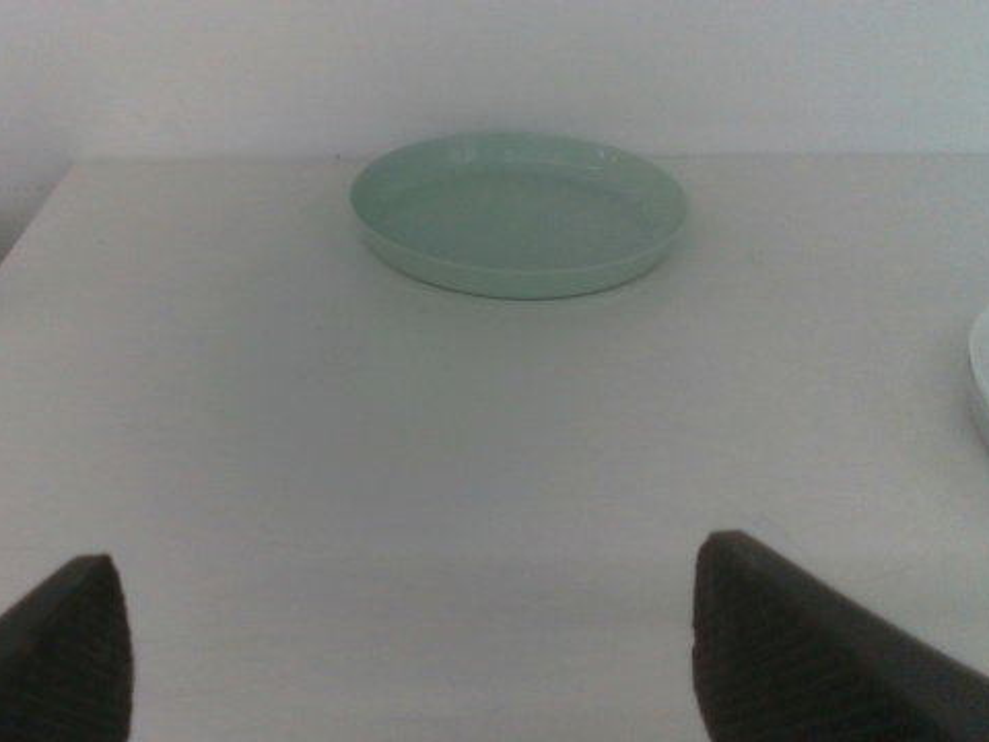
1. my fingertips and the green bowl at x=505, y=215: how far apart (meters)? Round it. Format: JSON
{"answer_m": 0.45}
